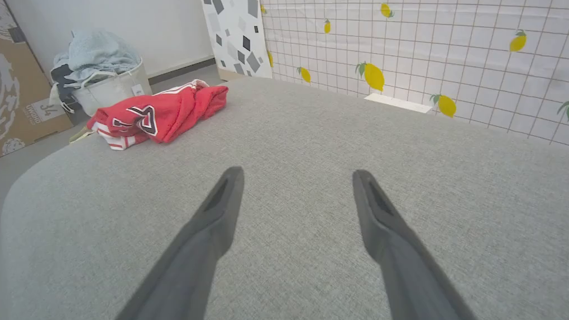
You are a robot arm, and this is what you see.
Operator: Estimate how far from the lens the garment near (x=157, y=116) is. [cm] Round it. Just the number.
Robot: 37
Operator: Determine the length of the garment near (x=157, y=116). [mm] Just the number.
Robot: 194
